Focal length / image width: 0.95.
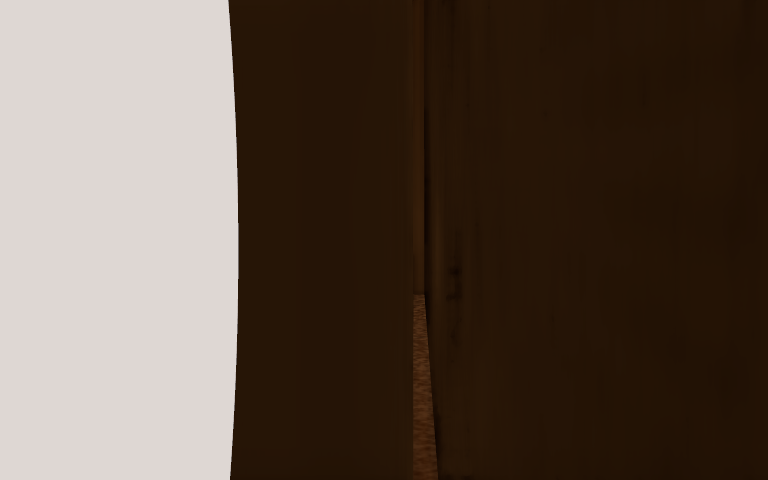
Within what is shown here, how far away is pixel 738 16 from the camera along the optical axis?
0.215 meters

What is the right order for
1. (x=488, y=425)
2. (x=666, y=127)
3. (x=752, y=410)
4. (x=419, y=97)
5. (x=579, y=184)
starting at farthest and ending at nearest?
(x=419, y=97) > (x=488, y=425) > (x=579, y=184) > (x=666, y=127) > (x=752, y=410)

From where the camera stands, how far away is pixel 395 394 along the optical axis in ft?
0.600

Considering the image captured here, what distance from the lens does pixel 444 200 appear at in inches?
89.51

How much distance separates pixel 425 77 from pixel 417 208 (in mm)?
1361

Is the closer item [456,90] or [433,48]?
[456,90]

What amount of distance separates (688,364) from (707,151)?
0.243 ft

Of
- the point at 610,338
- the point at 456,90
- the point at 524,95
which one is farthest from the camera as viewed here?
the point at 456,90

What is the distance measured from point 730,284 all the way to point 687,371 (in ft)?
0.157

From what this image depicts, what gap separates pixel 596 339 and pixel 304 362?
0.374 meters

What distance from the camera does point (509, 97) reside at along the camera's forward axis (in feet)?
2.390

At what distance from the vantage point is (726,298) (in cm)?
22.4

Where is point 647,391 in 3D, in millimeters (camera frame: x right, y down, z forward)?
(108, 62, 300)

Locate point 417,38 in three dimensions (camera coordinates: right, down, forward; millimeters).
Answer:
(296, -1781, 6490)

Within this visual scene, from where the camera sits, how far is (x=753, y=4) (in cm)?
20.6

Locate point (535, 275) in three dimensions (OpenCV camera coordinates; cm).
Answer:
(11.9, 2.8, 57.6)

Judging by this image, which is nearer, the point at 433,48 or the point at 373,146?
the point at 373,146

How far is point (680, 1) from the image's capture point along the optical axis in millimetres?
262

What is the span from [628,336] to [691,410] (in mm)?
76

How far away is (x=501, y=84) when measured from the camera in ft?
2.605

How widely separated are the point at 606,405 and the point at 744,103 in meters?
0.196

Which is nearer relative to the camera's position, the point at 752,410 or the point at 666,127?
the point at 752,410

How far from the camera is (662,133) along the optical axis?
11.07 inches
